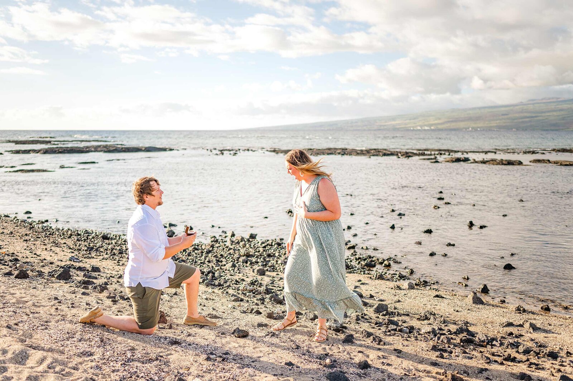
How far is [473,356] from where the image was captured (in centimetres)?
575

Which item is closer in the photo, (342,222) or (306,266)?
(306,266)

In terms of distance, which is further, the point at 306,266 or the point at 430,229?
the point at 430,229

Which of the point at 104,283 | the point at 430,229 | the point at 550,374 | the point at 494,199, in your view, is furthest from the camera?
the point at 494,199

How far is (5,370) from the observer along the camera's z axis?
14.5ft

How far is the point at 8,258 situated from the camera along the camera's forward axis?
970 centimetres

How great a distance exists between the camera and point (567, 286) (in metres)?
9.30

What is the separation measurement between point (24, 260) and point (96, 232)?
4.14 meters

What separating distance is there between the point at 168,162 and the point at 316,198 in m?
44.6

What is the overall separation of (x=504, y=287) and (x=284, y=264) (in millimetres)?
5094

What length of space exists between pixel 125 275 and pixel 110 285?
295cm

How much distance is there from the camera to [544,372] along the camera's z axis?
5.33 m

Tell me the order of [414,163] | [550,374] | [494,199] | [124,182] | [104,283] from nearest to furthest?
[550,374], [104,283], [494,199], [124,182], [414,163]

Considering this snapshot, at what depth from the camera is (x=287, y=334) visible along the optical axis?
6309 mm

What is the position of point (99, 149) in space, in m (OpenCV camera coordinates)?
(-30.28, -6.57, 67.50)

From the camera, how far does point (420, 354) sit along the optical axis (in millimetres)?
5766

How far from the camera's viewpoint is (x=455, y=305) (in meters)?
8.07

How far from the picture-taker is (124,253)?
11.3 metres

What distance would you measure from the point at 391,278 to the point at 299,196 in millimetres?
4660

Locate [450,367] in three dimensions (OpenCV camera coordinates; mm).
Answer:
(2135, 2302, 5434)

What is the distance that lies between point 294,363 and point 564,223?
47.6 feet

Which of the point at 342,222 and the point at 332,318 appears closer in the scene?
the point at 332,318

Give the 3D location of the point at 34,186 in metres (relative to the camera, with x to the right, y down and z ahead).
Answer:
(-15.97, -0.26, 26.45)
